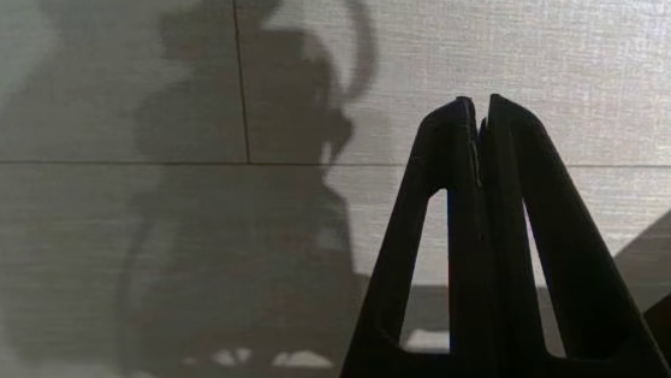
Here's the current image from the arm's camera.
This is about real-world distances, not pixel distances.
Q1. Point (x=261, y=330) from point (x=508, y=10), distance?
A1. 256 millimetres.

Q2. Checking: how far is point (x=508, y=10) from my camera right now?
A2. 410 millimetres.

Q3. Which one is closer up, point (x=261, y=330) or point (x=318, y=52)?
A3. Point (x=318, y=52).

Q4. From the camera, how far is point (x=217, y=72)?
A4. 444 millimetres.

